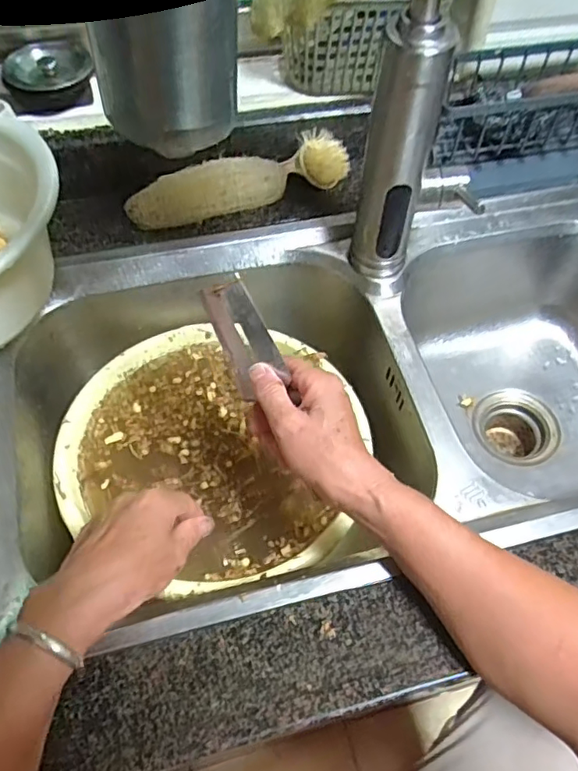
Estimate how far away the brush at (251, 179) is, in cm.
56.8
